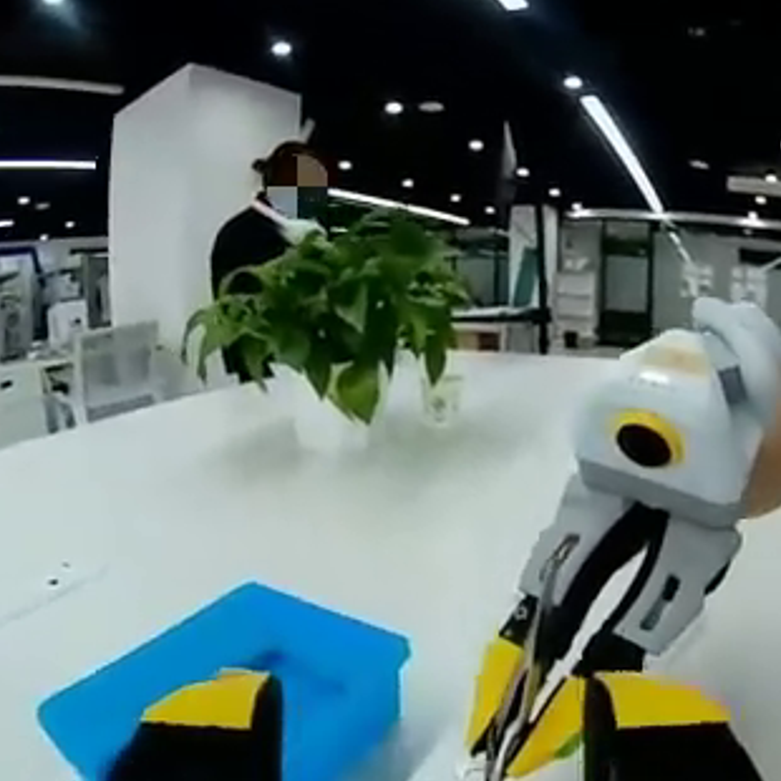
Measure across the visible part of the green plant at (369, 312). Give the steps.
True span ≈ 31.4 cm
Opposite edges: (252, 375), (452, 268)
Span in pixels = √((452 - 252)² + (375 - 268)²) = 227 px
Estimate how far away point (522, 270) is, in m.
2.007
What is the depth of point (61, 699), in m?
0.191
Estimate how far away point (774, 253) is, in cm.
452.3
